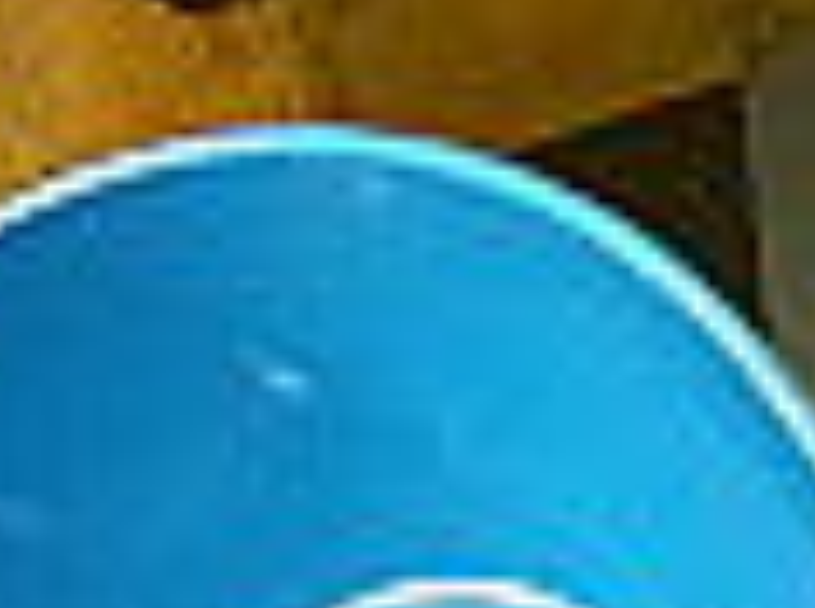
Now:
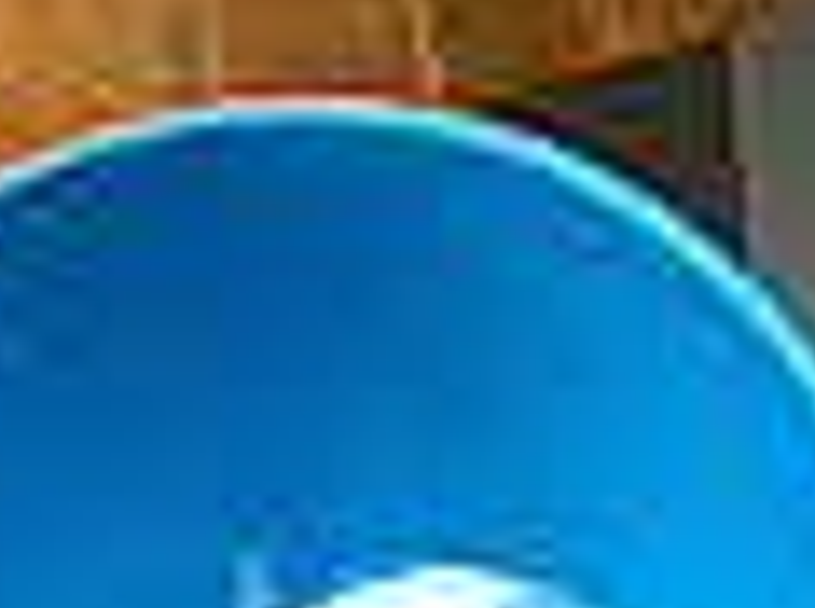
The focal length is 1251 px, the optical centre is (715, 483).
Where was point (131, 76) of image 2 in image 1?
hidden
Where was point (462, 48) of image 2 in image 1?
hidden
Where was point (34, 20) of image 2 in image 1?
hidden
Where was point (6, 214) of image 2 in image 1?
moved
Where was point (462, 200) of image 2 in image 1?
moved
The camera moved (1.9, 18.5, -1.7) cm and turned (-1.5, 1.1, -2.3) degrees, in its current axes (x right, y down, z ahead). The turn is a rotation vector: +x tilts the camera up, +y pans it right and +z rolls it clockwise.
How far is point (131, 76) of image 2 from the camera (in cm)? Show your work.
Same point in image 1: hidden, so can't triangulate
Depth by eye ~ 94.0 cm
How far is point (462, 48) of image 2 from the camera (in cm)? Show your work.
Same point in image 1: hidden, so can't triangulate
Depth by eye ~ 83.1 cm
